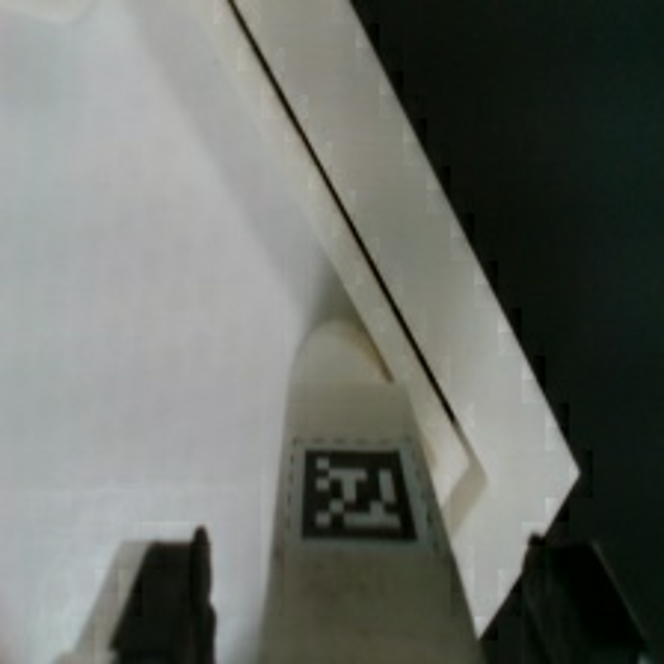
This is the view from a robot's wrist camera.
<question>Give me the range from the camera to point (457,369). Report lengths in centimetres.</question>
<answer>About 12.4 centimetres</answer>
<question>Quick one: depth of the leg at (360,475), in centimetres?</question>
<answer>About 9.2 centimetres</answer>
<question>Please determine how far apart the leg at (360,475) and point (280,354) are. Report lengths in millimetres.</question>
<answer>About 62 millimetres</answer>
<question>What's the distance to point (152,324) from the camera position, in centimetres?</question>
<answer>About 14.4 centimetres</answer>
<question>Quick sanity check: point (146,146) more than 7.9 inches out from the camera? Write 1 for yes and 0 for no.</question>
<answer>0</answer>
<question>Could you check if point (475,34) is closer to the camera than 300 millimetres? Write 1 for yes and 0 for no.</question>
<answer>1</answer>
